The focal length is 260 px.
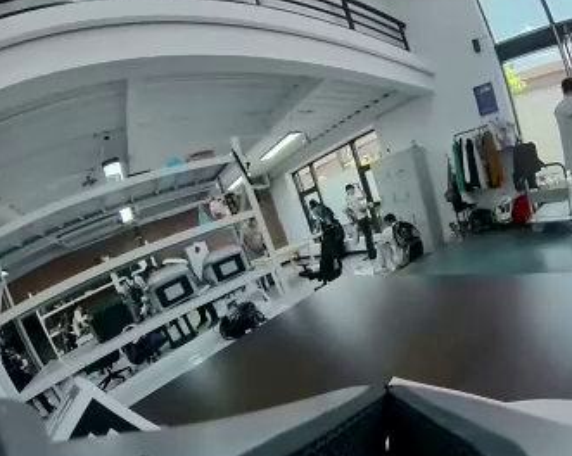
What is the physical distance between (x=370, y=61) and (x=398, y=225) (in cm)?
210.8

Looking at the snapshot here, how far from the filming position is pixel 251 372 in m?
0.547

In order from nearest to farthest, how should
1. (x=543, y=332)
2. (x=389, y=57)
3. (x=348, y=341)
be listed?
(x=543, y=332)
(x=348, y=341)
(x=389, y=57)

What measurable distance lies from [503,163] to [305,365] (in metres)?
3.628

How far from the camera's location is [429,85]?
3.226 metres

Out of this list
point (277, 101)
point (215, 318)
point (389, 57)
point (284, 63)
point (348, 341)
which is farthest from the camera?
point (215, 318)

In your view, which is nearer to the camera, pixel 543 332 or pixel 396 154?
pixel 543 332

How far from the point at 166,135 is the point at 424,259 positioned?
364.7 centimetres

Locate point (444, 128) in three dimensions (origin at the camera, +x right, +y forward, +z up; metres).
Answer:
(2.249, 3.325, 1.593)

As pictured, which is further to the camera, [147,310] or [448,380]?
[147,310]

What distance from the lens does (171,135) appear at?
343.1cm

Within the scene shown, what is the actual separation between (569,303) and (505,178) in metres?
3.429

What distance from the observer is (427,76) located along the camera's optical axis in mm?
3228

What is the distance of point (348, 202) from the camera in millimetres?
4788

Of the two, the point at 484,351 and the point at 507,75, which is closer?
the point at 484,351

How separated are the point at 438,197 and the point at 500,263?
195.5 centimetres

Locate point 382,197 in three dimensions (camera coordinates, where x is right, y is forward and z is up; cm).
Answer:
(160.0, 423.5, 54.6)

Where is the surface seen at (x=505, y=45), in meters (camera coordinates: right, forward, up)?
(2.700, 2.404, 2.726)

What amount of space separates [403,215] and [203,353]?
3472mm

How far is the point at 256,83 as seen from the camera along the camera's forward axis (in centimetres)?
289.5

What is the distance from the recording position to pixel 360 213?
473.1 cm

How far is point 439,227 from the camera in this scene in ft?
12.145

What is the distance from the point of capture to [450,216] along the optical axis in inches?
141.32
